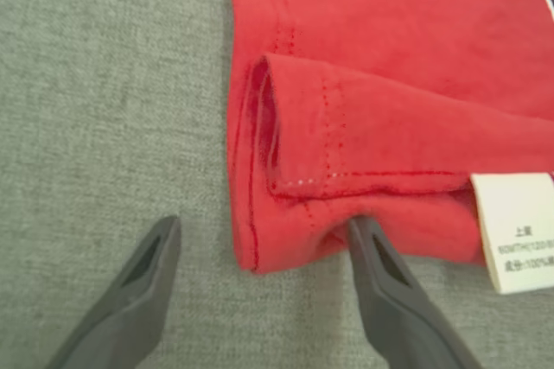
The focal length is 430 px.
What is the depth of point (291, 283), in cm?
10.0
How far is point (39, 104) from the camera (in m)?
0.09
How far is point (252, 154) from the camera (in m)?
0.10
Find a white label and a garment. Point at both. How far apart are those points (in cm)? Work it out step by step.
White label: pixel (515, 196), depth ≈ 10.8 cm
Garment: pixel (492, 28), depth ≈ 14.9 cm
Offset across the image ≈ 6.1 cm
Depth offset = 14.9 - 10.8 = 4.1 cm
Total distance = √(offset across the image² + depth offset²) = √(6.1² + 4.1²) = 7.3 cm
